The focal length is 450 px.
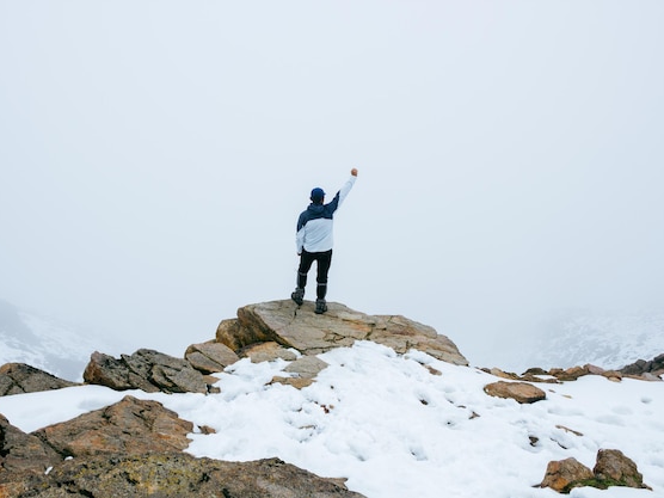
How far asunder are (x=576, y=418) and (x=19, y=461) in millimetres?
10396

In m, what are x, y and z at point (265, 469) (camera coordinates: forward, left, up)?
(5.92, 0.88, -2.93)

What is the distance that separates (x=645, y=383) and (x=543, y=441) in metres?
5.95

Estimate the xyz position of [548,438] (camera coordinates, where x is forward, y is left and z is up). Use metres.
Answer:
(8.60, -4.11, -3.61)

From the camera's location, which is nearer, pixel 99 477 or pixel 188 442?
pixel 99 477

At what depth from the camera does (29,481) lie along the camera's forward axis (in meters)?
4.63

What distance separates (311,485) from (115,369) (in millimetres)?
6395

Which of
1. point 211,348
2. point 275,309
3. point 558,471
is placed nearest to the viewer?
point 558,471

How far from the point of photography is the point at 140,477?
492 centimetres

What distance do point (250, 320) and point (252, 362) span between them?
10.0 ft

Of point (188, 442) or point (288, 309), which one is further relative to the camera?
point (288, 309)

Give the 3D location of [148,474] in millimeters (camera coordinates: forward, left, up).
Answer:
(4992, 2062, -2541)

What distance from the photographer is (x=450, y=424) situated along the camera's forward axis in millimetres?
9239

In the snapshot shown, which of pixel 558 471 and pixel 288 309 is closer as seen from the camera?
pixel 558 471

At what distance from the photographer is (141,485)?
4.81m

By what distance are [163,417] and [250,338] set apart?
6.25 m

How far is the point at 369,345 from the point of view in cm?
1387

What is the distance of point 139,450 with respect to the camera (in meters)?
7.26

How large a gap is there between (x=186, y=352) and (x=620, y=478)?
10155 mm

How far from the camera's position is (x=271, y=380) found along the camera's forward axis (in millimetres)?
10834

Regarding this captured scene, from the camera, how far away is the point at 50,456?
6767mm

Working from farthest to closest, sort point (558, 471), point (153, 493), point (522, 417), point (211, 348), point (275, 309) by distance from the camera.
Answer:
1. point (275, 309)
2. point (211, 348)
3. point (522, 417)
4. point (558, 471)
5. point (153, 493)

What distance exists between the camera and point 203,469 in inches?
215
